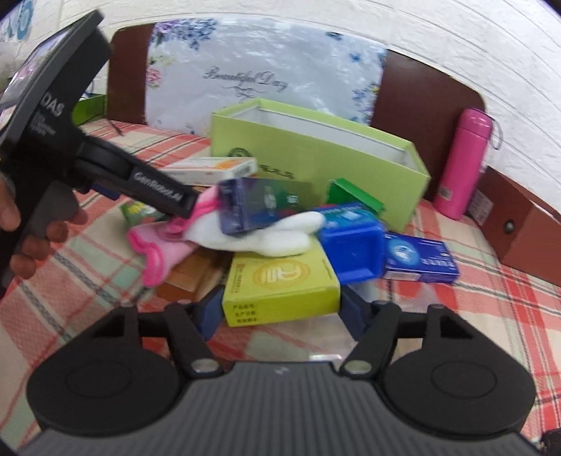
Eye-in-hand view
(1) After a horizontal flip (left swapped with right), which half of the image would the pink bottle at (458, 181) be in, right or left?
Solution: left
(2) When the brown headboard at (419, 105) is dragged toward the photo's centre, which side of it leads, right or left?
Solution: left
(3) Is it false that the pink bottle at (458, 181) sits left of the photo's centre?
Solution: yes
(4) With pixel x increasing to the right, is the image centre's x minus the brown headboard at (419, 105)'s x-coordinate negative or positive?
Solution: negative
